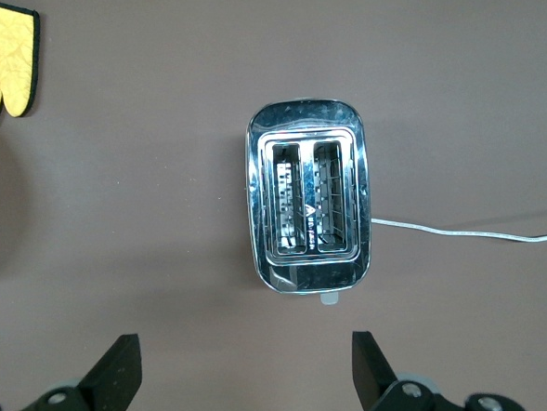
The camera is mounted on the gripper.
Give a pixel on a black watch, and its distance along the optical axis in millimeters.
I don't see a black watch.
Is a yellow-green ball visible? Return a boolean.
false
